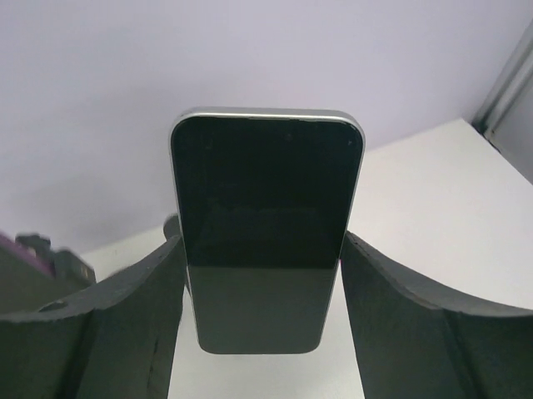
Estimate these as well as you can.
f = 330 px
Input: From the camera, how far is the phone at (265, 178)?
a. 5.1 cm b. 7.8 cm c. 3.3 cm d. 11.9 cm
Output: d. 11.9 cm
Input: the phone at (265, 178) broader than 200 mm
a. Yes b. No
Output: b. No
